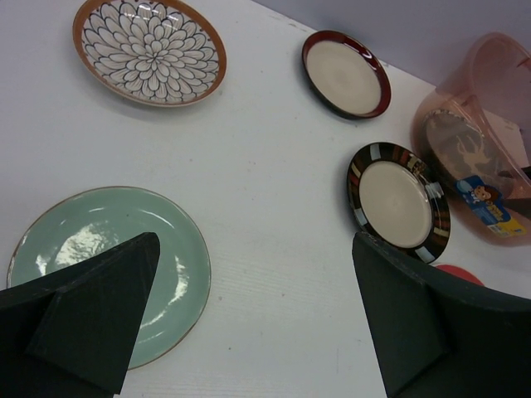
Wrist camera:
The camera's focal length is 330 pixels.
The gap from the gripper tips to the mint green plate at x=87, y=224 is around 28.4 cm.
